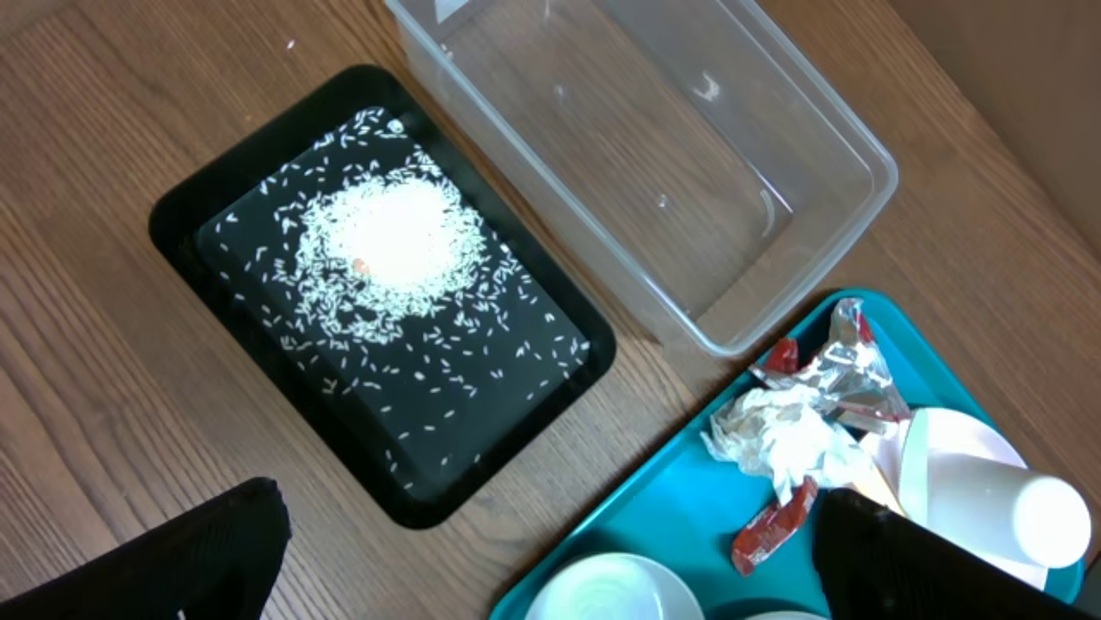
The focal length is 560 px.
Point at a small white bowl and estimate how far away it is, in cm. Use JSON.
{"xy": [613, 586], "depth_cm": 39.2}
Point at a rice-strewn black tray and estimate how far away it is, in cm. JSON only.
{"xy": [425, 398], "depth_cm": 39.2}
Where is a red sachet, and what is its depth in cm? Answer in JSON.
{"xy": [778, 522], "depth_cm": 40.1}
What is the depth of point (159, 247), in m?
0.347
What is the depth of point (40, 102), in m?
0.381
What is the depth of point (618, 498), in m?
0.394
